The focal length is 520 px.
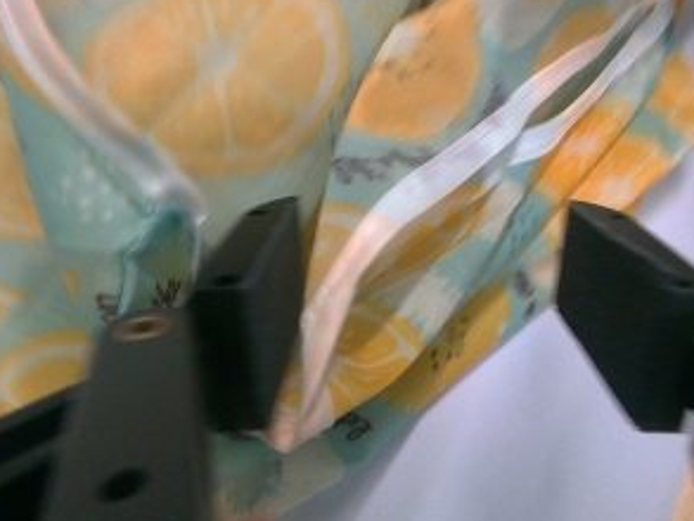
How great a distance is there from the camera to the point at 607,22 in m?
0.142

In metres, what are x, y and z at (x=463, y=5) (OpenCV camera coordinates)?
(0.027, -0.059, 0.115)

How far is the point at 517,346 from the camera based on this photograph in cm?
14.1

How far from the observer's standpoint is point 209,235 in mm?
98

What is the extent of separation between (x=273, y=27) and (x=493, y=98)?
4.9cm

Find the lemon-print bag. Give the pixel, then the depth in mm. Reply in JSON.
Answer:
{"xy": [252, 74], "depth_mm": 99}

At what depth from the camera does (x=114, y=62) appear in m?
0.095

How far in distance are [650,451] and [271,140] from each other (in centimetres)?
12.8

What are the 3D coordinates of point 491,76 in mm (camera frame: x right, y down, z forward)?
(33, -42, 113)

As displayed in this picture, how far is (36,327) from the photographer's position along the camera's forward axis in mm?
111

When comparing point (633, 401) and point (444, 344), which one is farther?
point (444, 344)

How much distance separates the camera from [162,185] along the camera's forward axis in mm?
90

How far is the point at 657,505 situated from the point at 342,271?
109mm

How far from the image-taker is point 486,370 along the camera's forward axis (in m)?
0.136

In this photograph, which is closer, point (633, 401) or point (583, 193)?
point (633, 401)

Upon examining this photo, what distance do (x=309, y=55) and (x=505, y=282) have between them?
2.99 inches

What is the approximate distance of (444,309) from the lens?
11.7 centimetres
